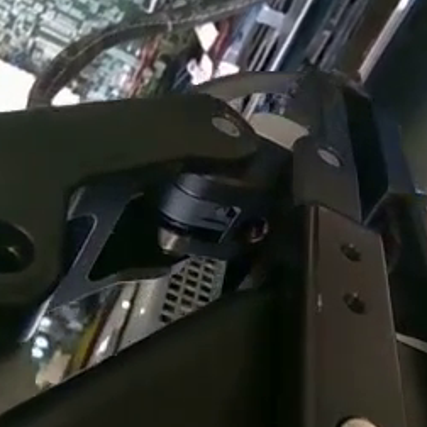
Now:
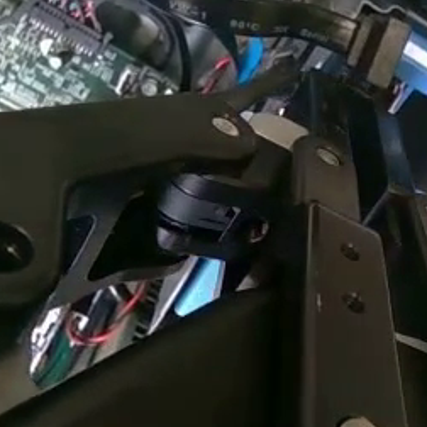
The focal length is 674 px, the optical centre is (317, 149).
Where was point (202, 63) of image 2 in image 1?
out of view
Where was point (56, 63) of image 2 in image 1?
out of view
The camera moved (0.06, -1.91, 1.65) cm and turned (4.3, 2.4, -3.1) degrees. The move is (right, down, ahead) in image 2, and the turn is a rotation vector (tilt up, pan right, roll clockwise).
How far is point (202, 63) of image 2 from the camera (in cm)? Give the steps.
Same point in image 1: out of view, so can't triangulate
Estimated depth ≈ 30.4 cm
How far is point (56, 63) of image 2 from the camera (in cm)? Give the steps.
Same point in image 1: out of view, so can't triangulate
Estimated depth ≈ 29.0 cm
